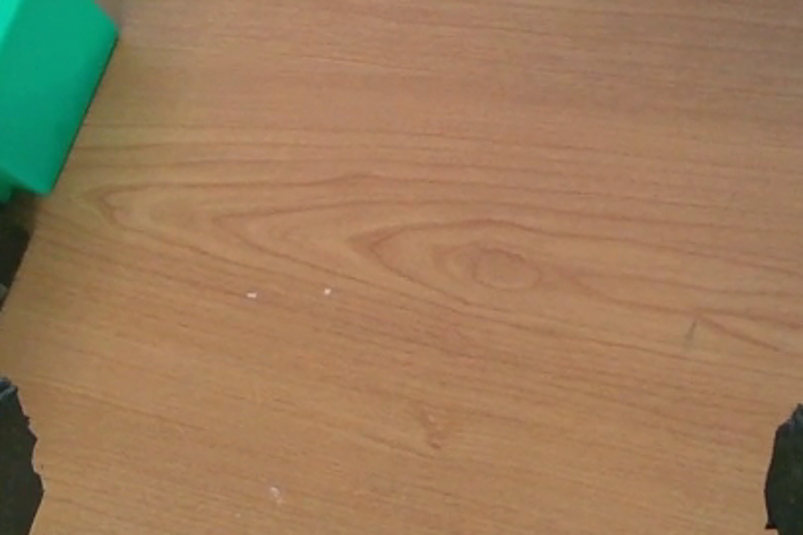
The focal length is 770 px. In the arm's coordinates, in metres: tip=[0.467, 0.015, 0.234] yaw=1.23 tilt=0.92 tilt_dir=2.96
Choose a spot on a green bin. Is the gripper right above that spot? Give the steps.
Green bin: pixel (4, 117)
Going straight down, the gripper lands at: (531, 507)
Error right in the image ~ -0.226 m
Error up in the image ~ 0.161 m
Image right, in the arm's axes = (cos(yaw), sin(yaw)) = (cos(1.23), sin(1.23)) = (0.334, 0.942)
Image up, in the arm's axes = (-sin(yaw), cos(yaw)) = (-0.942, 0.334)
Move = error right * image right + error up * image up = -0.226 * (0.334, 0.942) + 0.161 * (-0.942, 0.334) = (-0.227, -0.159) m
Goal = tip + move = (0.467, 0.015) + (-0.227, -0.159) = (0.240, -0.144) m
Distance to move = sqrt((-0.227)**2 + (-0.159)**2) = 0.277 m
Lined up (within 0.02 m)? 0.277 >= 0.02, so no
